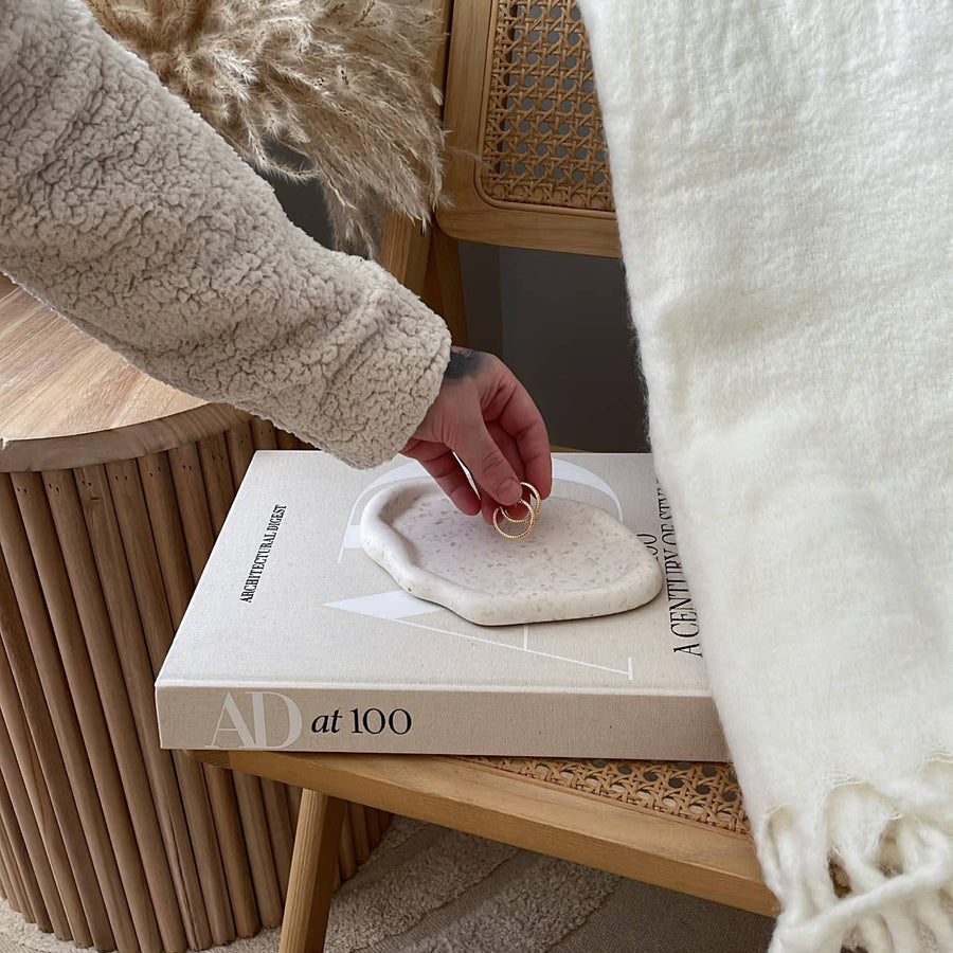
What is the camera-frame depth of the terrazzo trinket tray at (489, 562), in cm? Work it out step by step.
Edges: (360, 540), (663, 581)
Actual size parallel to the image plane ≈ 15.6 cm
Size in pixels = sqrt((663 - 360)^2 + (581 - 540)^2) = 306 px
Focal length ≈ 1000 px
Depth = focal length * actual size / size in pixels = 1000 * 15.6 / 306 = 51.0 cm
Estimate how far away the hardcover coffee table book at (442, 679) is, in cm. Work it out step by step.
Edges: (154, 683), (712, 697)
Actual size parallel to the image plane ≈ 25.2 cm
Size in pixels = sqrt((712 - 154)^2 + (697 - 683)^2) = 558 px
Depth = focal length * actual size / size in pixels = 1000 * 25.2 / 558 = 45.2 cm
